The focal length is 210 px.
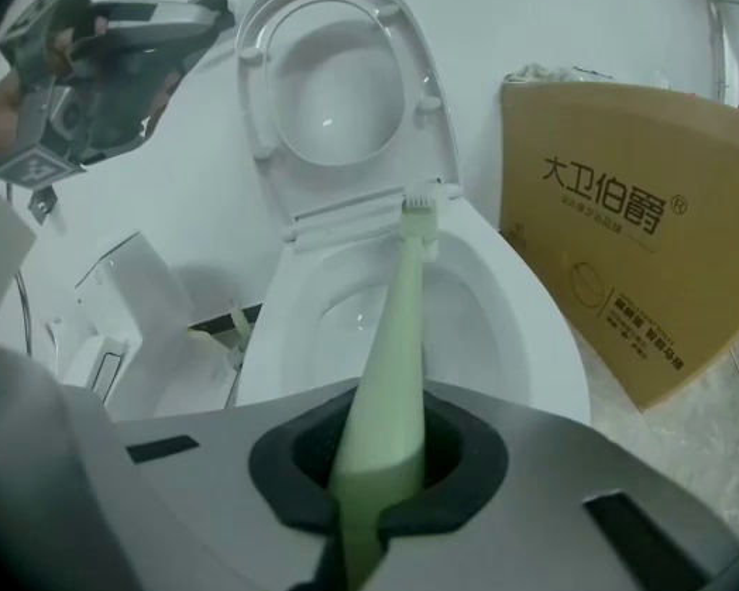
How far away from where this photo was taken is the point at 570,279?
475mm

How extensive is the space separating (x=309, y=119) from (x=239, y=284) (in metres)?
0.652

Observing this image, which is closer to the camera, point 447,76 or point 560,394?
point 560,394

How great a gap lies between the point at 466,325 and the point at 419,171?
291 mm

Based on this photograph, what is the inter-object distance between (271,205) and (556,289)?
2.723 feet

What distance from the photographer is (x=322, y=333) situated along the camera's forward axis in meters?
0.369

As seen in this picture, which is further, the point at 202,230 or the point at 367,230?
the point at 202,230

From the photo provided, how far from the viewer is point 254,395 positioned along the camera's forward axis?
196mm

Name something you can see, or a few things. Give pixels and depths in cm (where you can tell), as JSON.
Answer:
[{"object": "toilet brush", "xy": [398, 323]}, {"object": "white toilet bowl", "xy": [539, 334], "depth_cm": 15.2}, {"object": "large cardboard box", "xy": [645, 239]}]

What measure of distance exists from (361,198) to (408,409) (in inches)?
14.66

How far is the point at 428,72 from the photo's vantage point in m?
0.231

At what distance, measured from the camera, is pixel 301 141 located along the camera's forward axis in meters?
0.327

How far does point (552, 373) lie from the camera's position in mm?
129

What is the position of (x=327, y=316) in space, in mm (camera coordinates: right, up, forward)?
(-76, -39, 392)

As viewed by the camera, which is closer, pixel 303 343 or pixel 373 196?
pixel 303 343

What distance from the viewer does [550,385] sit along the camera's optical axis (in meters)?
0.124

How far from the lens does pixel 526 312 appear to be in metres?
0.170

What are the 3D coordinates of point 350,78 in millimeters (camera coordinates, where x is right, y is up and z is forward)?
(-46, 407, 284)
